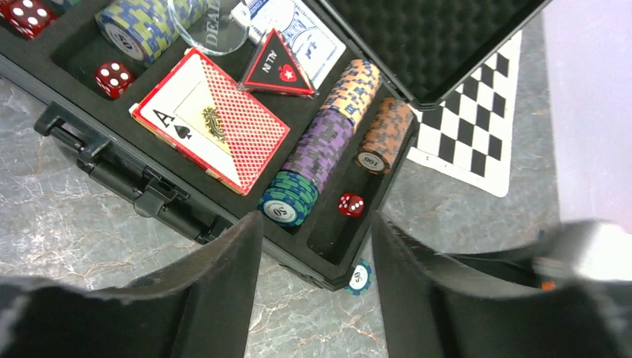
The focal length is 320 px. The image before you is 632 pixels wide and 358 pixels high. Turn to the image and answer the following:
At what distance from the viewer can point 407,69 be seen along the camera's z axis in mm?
353

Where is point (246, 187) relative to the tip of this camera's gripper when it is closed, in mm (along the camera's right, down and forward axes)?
(-52, -13, 83)

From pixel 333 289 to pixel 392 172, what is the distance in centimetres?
12.9

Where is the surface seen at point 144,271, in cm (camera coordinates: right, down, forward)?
(-14.3, 7.4, 25.9)

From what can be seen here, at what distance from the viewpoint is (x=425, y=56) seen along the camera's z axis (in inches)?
13.79

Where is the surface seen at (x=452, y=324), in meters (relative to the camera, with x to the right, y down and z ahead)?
(0.027, 0.029, 0.065)

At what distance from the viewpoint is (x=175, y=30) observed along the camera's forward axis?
0.719 ft

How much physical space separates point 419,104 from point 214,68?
22.1cm

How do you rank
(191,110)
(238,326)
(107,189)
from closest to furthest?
(238,326) → (191,110) → (107,189)

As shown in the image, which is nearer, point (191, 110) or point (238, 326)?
point (238, 326)

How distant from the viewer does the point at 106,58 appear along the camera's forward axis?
0.221 m

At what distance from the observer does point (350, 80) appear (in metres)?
0.293

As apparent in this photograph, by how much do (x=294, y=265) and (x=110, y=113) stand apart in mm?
167

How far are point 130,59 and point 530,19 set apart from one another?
369mm

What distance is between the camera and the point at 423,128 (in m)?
0.430

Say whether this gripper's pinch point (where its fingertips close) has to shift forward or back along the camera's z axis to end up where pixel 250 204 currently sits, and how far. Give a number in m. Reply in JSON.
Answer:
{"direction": "forward", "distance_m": 0.092}

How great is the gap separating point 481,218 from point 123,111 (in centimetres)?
47.2

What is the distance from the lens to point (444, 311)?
6.8 centimetres

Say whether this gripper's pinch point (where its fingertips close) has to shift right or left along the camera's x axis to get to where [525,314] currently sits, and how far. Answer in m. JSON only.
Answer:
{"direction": "right", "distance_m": 0.031}

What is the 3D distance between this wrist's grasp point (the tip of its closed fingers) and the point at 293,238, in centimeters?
11.2

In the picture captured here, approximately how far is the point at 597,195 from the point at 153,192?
71.0 cm

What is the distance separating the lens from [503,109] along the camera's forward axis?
53.0 cm

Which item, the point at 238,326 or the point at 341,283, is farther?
the point at 341,283

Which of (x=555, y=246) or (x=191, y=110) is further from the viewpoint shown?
(x=191, y=110)

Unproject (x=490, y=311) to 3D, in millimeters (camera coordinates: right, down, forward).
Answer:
(27, 21, 50)

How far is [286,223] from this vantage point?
10.45 inches

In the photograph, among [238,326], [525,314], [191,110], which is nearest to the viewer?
[525,314]
